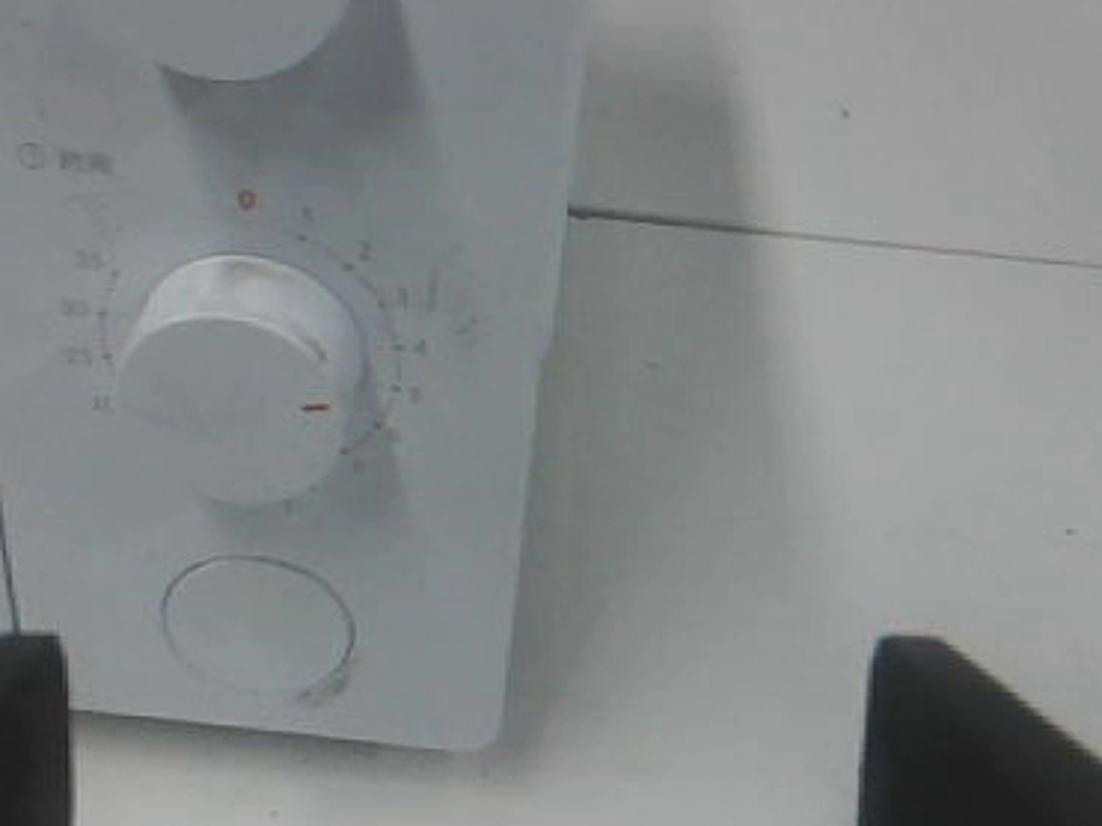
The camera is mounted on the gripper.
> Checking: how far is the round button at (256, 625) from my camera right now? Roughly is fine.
About 28 centimetres
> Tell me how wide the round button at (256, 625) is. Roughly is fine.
About 4 centimetres
